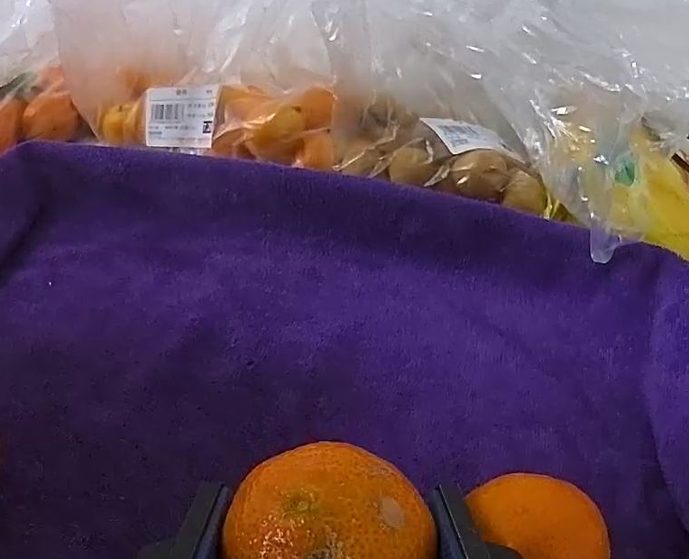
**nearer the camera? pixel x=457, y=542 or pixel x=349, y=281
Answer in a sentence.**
It's pixel x=457, y=542.

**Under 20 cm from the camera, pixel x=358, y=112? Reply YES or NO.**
NO

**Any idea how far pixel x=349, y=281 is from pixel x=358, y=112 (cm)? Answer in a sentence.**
That's roughly 11.8 cm.

